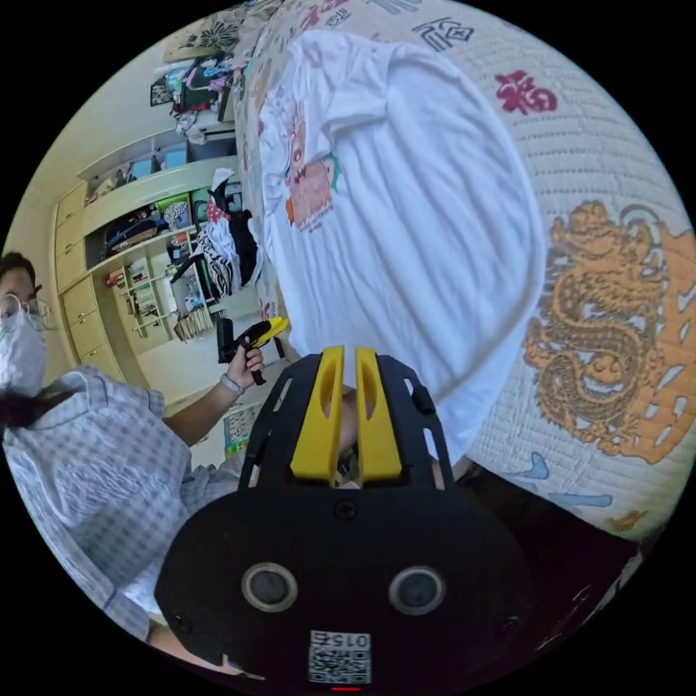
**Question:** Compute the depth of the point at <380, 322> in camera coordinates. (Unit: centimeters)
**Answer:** About 21.9 cm

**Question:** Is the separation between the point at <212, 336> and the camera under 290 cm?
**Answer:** Yes

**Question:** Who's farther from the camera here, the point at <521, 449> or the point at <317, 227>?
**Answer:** The point at <317, 227>

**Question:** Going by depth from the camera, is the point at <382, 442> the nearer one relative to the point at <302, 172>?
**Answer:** Yes

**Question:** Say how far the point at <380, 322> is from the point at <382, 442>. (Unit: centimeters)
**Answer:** About 16.6 cm

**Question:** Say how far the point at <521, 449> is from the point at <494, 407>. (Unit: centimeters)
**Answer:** About 4.7 cm

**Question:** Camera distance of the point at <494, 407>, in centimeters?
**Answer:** About 13.6 cm

